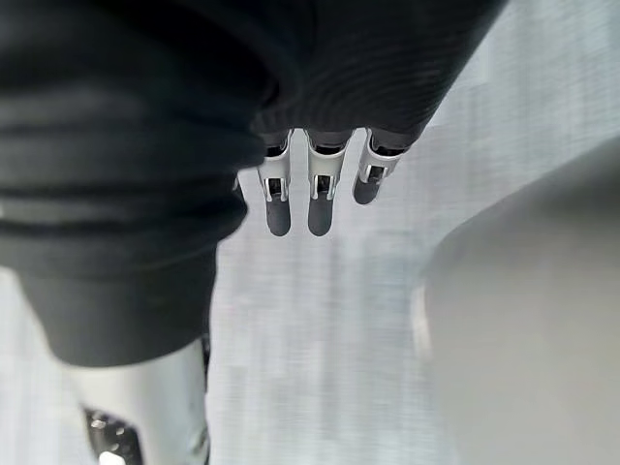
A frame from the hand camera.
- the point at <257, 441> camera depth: 643 millimeters.
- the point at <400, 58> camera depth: 67 millimeters.
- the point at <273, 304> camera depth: 646 millimeters.
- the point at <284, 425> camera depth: 618 millimeters.
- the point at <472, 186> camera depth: 499 millimeters.
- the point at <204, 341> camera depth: 64 millimeters.
